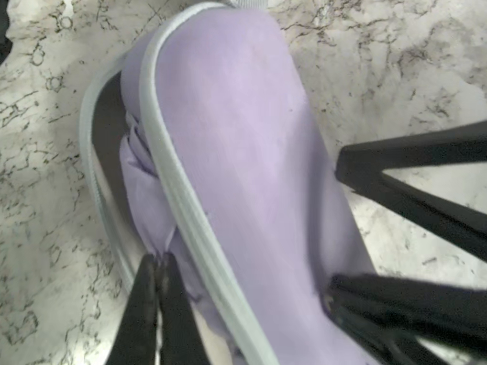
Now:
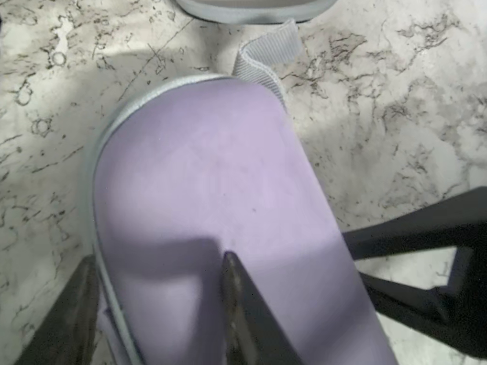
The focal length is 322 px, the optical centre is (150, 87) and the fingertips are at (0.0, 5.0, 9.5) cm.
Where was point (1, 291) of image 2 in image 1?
[29, 219]
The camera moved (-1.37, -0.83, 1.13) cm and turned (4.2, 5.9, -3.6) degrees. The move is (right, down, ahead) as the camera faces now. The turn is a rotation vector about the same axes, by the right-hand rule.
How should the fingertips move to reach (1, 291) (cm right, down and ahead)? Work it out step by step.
Same point in image 1: (29, 219)
Lens distortion: small
Without the rotation = (29, 219) rotated by (-4.2, -5.9, 3.6) degrees = (-25, 245)
Parallax in y = 245 - 291 = -46 px
Pixels from centre = 245 - 87 = 158 px
Depth = (focal length × move down - pixels from centre × move ahead) / parallax = (322 × (-0.83) - 158 × 1.13) / (-46) = (-267.26 - 178.54) / (-46) = -445.8 / (-46) = 9.7 cm
Right of the camera ≈ -4.5 cm
Down from the camera ≈ 5.8 cm
From the fingertips = (right, down, depth) - fingertips = (-4.5, 5.8, 9.7) - (0.0, 5.0, 9.5) = (-4.5, 0.8, 0.2) cm
Between the fingers? maybe
